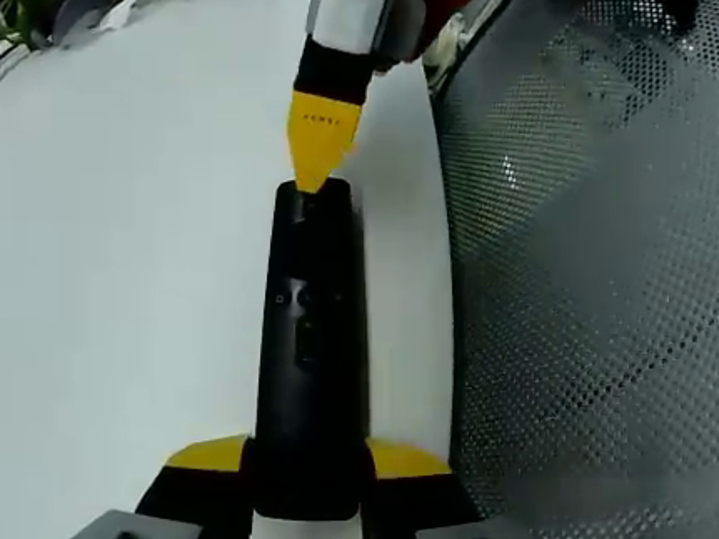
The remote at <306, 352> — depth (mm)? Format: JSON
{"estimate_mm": 116}
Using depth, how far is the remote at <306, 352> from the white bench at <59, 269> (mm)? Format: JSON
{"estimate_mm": 151}
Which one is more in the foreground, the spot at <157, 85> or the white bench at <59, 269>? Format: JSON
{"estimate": "white bench at <59, 269>"}
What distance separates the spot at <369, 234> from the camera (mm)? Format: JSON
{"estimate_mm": 172}
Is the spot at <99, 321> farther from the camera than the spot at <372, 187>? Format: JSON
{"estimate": false}
